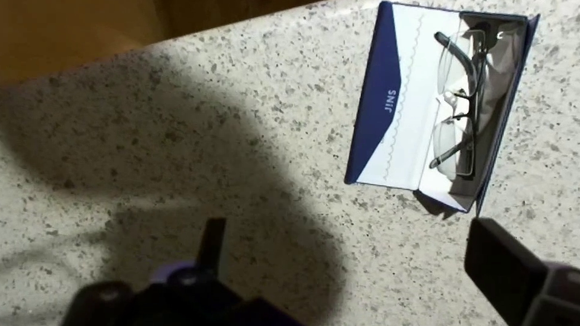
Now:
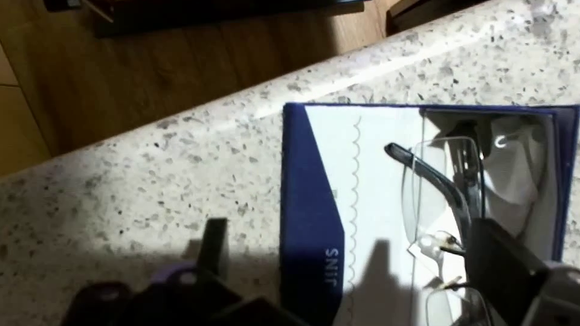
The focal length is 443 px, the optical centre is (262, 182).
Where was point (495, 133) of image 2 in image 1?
[499, 30]
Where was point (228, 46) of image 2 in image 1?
out of view
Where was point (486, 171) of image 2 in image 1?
[490, 53]
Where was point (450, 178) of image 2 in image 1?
[469, 57]
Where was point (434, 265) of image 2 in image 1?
[450, 109]
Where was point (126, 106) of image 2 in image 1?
[229, 13]
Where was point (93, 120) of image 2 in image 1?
[200, 22]
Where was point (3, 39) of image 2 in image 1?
out of view
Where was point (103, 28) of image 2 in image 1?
out of view
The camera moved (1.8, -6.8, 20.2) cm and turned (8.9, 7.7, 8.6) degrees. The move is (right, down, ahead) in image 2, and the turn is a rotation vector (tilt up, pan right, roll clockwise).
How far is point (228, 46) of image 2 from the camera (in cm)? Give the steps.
Match in image 1: out of view, so can't triangulate
Depth by eye: about 119.0 cm
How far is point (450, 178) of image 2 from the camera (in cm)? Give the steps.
Match in image 1: (469, 57)
Lens distortion: small
Corrected for the turn = (469, 57) rotated by (-8.9, -7.7, -8.6) degrees = (381, 110)
Disparity in x = 381 - 450 = -69 px
Pixels from centre = 381 - 262 = 119 px
Depth = (focal length * move right - pixels from centre * move ahead) / disparity = (443 * 1.8 - 119 * 20.2) / (-69) = (797.4 - 2403.8) / (-69) = -1606.4 / (-69) = 23.3 cm
